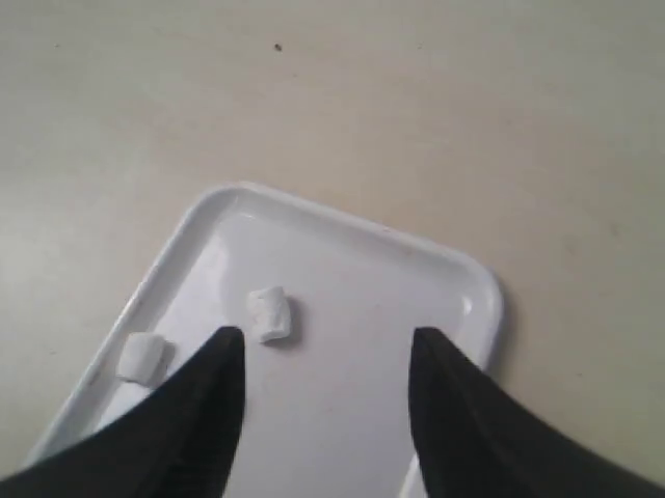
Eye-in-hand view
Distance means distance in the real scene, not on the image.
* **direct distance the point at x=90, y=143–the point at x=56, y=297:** 115 millimeters.
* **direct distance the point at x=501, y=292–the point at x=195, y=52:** 283 millimeters.
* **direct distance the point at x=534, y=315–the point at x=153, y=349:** 207 millimeters.
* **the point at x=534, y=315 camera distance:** 270 millimeters.
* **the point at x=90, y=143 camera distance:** 365 millimeters.
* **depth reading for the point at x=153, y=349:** 285 millimeters.
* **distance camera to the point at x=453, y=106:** 336 millimeters.
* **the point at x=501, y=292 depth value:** 276 millimeters.
